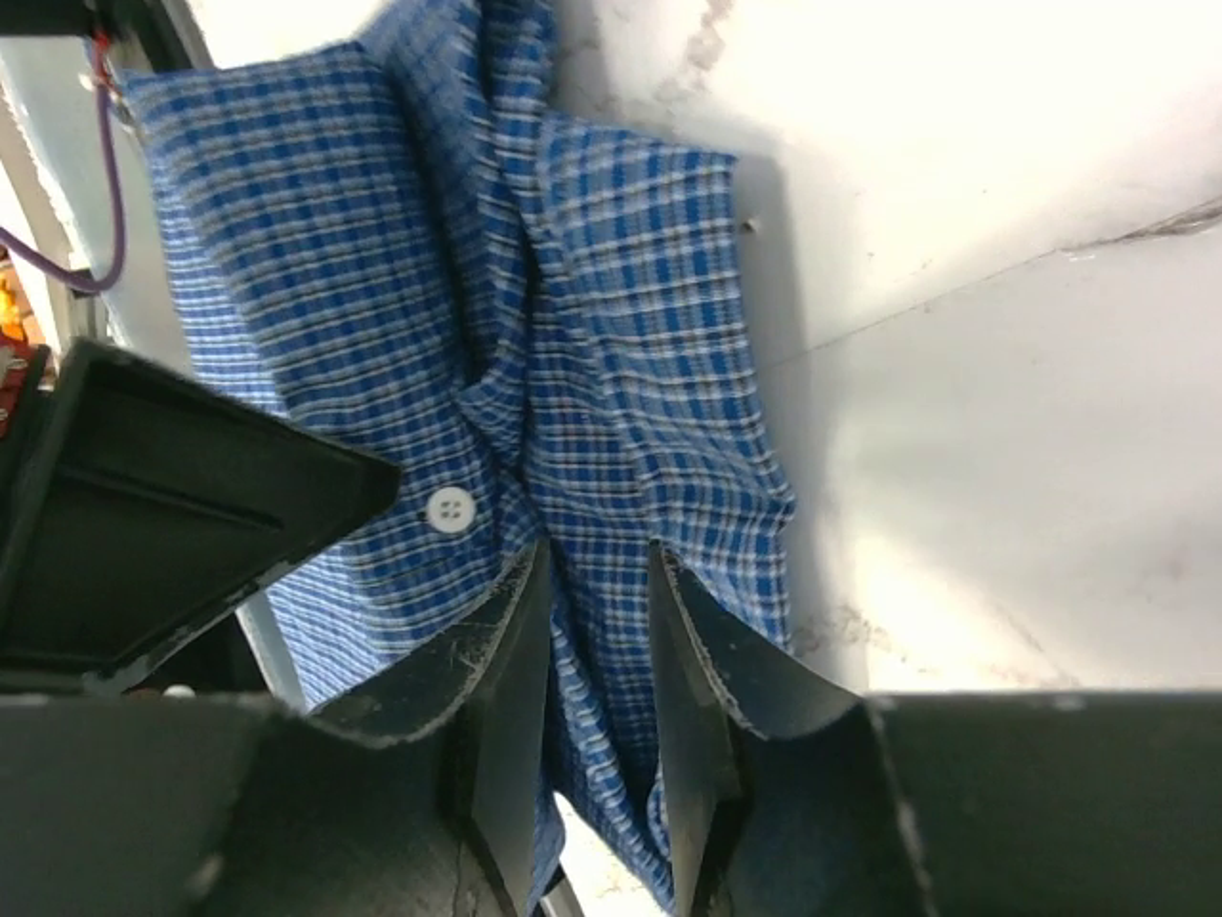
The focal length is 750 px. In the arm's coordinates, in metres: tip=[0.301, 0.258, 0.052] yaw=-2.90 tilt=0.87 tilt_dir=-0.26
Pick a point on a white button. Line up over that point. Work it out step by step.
White button: pixel (451, 507)
Where the gripper would land: (705, 503)
Gap right in the image ≈ -0.065 m
Gap up in the image ≈ -0.019 m
Image right, in the arm's axes = (cos(yaw), sin(yaw)) = (cos(-2.90), sin(-2.90)) = (-0.971, -0.239)
Image up, in the arm's axes = (-sin(yaw), cos(yaw)) = (0.239, -0.971)
Move = gap right · image right + gap up · image up = -0.065 · (-0.971, -0.239) + (-0.019) · (0.239, -0.971) = (0.059, 0.034) m
Target = tip + move = (0.301, 0.258) + (0.059, 0.034) = (0.360, 0.292) m
Length of the move = √(0.059² + 0.034²) = 0.068 m
Lined up already (within 0.02 m)? 0.068 ≥ 0.02, so no
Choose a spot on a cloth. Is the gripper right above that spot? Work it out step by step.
Cloth: pixel (478, 285)
Where the gripper would land: (705, 503)
Gap right in the image ≈ -0.074 m
Gap up in the image ≈ 0.037 m
Image right, in the arm's axes = (cos(yaw), sin(yaw)) = (cos(-2.90), sin(-2.90)) = (-0.971, -0.239)
Image up, in the arm's axes = (-sin(yaw), cos(yaw)) = (0.239, -0.971)
Move = gap right · image right + gap up · image up = -0.074 · (-0.971, -0.239) + 0.037 · (0.239, -0.971) = (0.081, -0.018) m
Target = tip + move = (0.301, 0.258) + (0.081, -0.018) = (0.382, 0.240) m
Length of the move = √(0.081² + (-0.018)²) = 0.083 m
Lined up (within 0.02 m)? 0.083 ≥ 0.02, so no
